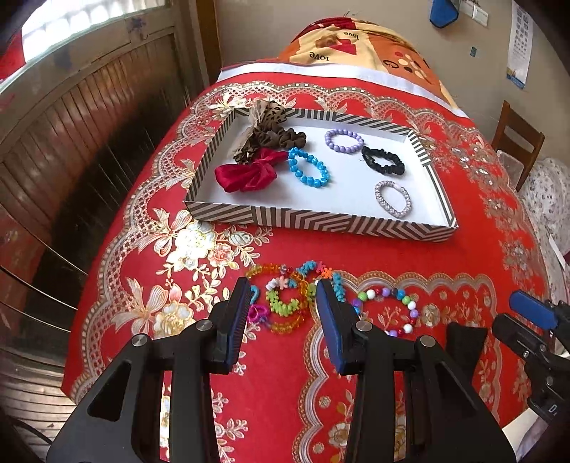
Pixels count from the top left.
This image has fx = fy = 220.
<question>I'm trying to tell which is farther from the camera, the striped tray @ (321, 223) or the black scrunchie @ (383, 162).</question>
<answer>The black scrunchie</answer>
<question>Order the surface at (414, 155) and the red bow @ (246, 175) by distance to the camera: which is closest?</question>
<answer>The red bow @ (246, 175)</answer>
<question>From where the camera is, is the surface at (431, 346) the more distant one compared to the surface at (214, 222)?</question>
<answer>No</answer>
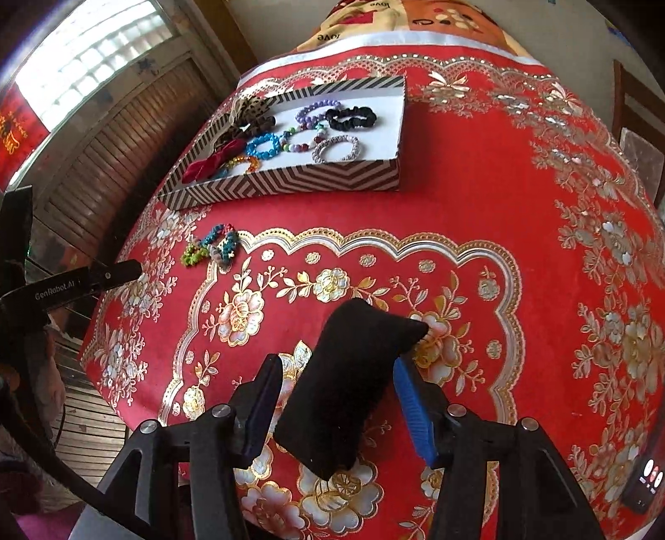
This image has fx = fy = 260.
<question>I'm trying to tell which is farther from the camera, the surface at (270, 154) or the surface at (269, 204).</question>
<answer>The surface at (270, 154)</answer>
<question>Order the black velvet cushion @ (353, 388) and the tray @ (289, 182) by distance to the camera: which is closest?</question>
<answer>The black velvet cushion</answer>
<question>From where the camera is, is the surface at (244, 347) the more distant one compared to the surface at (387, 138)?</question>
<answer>No</answer>
